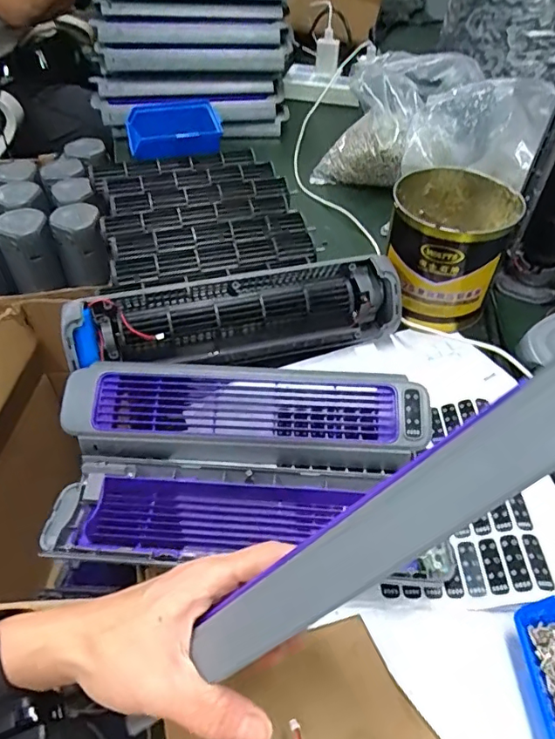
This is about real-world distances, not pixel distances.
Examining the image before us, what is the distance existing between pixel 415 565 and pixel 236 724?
17.2 centimetres

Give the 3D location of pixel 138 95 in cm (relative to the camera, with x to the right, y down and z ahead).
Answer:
(-19.2, -37.9, 71.3)

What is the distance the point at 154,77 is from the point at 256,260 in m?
0.352

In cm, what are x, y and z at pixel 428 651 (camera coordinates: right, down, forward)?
(10.0, 18.6, 34.0)

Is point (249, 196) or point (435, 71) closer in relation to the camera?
point (249, 196)

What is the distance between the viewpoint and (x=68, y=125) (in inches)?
38.56

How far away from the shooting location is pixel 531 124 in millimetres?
543

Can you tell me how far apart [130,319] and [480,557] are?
0.343 meters

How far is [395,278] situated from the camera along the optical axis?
0.490 metres

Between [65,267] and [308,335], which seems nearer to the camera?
[308,335]

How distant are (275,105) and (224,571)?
2.361 feet

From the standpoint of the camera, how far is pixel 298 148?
79.9cm

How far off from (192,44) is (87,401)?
1.700 feet

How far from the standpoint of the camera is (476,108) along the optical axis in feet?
1.697

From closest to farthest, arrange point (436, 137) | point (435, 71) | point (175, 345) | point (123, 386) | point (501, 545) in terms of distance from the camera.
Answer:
point (501, 545) < point (123, 386) < point (175, 345) < point (436, 137) < point (435, 71)

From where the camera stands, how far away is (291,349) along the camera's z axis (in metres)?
0.500

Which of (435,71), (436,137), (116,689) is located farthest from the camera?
(435,71)

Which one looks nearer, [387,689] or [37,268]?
[387,689]

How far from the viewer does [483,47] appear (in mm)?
757

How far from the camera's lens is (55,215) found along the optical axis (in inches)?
30.15

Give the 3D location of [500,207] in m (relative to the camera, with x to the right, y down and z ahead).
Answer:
(0.224, -0.163, 0.519)

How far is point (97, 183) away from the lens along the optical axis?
2.103 feet

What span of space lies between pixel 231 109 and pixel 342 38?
30.3cm
